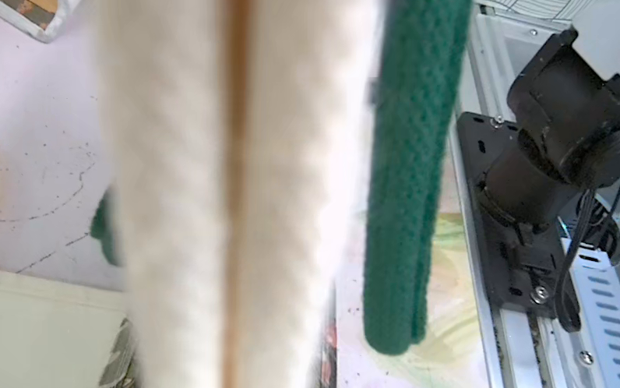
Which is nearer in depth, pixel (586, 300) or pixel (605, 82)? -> The closer one is pixel (605, 82).
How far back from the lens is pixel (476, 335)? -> Close to 41 centimeters.
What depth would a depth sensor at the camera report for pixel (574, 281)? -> About 47 centimeters from the camera.
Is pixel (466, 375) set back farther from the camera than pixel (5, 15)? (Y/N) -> N
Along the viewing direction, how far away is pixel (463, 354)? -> About 40 centimeters from the camera.
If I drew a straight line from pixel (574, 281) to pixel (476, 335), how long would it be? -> It's about 11 centimeters.
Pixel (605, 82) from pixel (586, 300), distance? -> Roughly 18 centimeters in a straight line.
